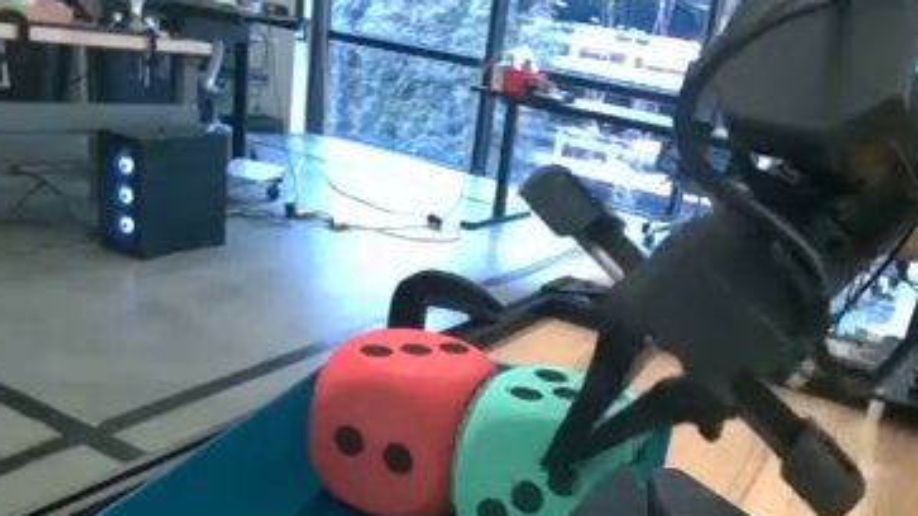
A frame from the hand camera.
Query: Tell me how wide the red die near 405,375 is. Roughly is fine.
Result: 0.07 m
